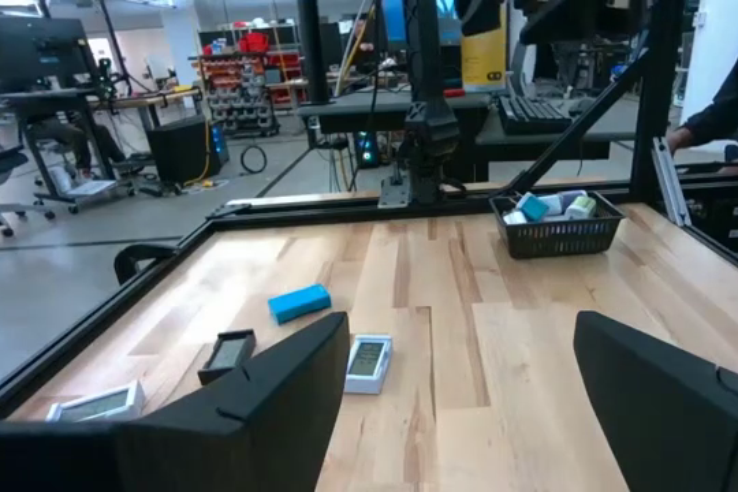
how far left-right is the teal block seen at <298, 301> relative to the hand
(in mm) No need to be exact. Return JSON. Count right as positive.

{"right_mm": -149}

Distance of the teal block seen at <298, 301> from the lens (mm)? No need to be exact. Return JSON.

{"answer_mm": 484}

